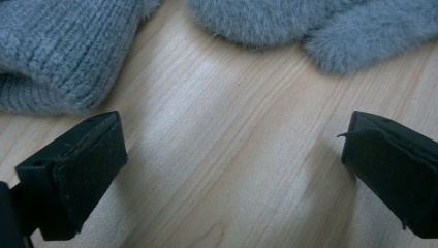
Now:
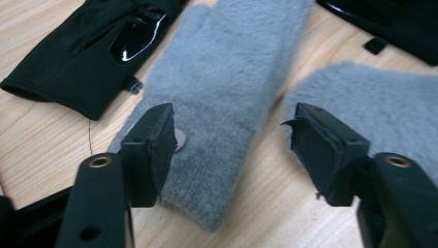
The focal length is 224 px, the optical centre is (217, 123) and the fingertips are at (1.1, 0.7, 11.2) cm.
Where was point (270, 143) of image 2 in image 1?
[175, 23]
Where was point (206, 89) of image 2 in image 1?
out of view
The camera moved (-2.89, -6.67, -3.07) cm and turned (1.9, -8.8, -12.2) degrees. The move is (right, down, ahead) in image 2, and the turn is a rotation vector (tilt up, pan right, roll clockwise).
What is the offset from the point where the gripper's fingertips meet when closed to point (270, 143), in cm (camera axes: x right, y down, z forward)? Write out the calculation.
Same point in image 1: (175, 23)
Lens distortion: small
With the camera's turn undone = (175, 23) rotated by (-1.9, 8.8, 12.2) degrees = (231, 30)
Disparity in y = 30 - 143 = -113 px
Pixels from centre = 30 - 123 = -93 px
Depth = (focal length × move down - pixels from centre × move ahead) / disparity = (224 × (-6.67) - (-93) × (-3.07)) / (-113) = (-1494.08 - 285.51) / (-113) = -1779.59 / (-113) = 15.7 cm
Right of the camera = (x - centre x) × depth / focal length = (270 - 217) × 15.7 / 224 = 3.7 cm
Down from the camera = (y - centre y) × depth / focal length = (143 - 123) × 15.7 / 224 = 1.4 cm
Offset = (right, down, depth) - fingertips = (3.7, 1.4, 15.7) - (1.1, 0.7, 11.2) = (2.6, 0.7, 4.5) cm
Is that point where the fingertips would close? no
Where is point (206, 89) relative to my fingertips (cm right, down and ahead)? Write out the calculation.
Same point in image 1: out of view, so can't triangulate
Depth ≈ 13.4 cm
Right of the camera = (x - centre x) × depth / focal length = (206 - 217) × 13.4 / 224 = -0.7 cm
Down from the camera = (y - centre y) × depth / focal length = (89 - 123) × 13.4 / 224 = -2.0 cm
Offset = (right, down, depth) - fingertips = (-0.7, -2.0, 13.4) - (1.1, 0.7, 11.2) = (-1.8, -2.7, 2.2) cm
Is that point where the fingertips would close? no
